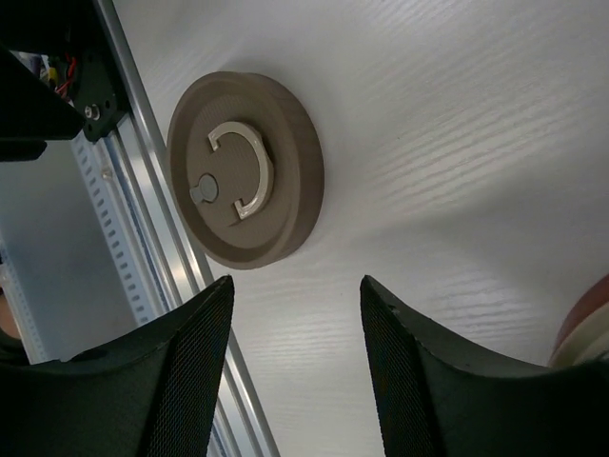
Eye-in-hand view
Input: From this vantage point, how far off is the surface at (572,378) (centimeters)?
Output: 3.9
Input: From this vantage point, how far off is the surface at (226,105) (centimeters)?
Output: 21.3
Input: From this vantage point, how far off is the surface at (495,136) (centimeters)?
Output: 14.4
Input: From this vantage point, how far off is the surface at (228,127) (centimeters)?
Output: 20.8
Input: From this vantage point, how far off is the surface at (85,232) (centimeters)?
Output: 39.7
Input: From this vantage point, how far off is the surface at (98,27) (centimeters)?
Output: 28.5
